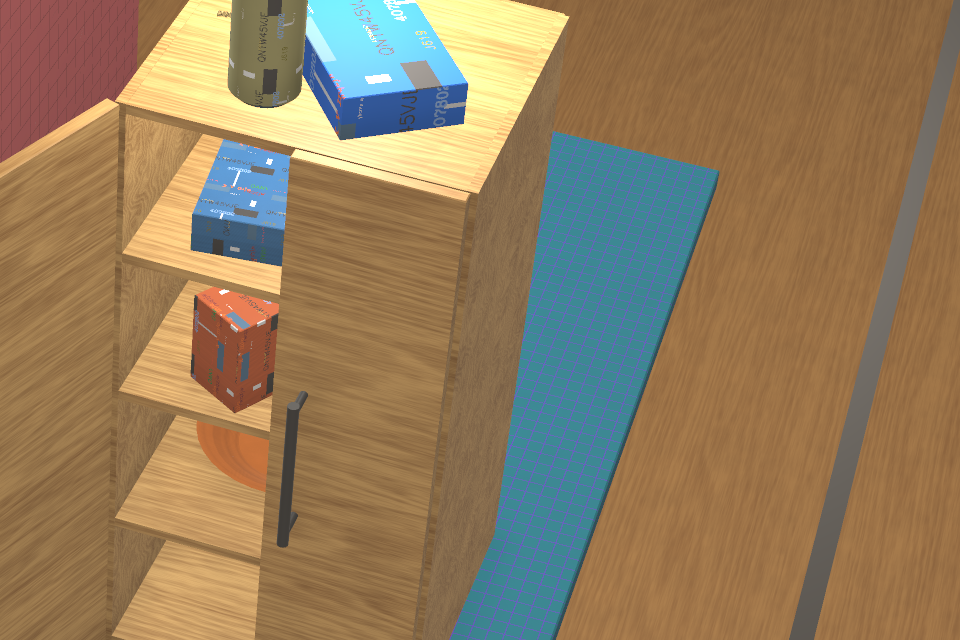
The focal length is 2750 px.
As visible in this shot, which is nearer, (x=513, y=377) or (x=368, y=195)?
(x=368, y=195)

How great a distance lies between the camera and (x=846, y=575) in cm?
406.3

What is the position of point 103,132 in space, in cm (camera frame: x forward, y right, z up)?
(232.5, -31.9, 15.9)

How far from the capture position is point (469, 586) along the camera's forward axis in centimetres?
282.4

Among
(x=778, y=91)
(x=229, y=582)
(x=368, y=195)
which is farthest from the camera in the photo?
(x=778, y=91)

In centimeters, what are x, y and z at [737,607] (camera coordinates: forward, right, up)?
(398.6, 37.4, -41.7)

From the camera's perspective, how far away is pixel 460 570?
2732 millimetres

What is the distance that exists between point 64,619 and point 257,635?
186 mm

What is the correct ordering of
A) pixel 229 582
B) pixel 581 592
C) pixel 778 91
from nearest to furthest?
1. pixel 229 582
2. pixel 581 592
3. pixel 778 91

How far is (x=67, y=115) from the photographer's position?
11.153ft

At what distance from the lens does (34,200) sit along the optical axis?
2.283 metres

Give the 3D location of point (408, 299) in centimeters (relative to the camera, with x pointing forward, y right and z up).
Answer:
(234.5, -6.1, 1.7)

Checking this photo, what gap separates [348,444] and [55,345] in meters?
0.275

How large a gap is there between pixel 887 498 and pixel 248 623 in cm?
168.8

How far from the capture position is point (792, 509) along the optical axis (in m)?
4.166

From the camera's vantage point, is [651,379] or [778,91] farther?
[778,91]

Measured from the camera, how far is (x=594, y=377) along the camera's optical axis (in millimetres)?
3130

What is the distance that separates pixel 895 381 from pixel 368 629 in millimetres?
2009

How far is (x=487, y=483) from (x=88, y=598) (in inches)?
16.27

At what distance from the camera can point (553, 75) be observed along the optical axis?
250.5cm

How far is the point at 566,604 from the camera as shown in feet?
9.366

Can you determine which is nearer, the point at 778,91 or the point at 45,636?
the point at 45,636

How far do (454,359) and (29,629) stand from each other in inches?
20.39
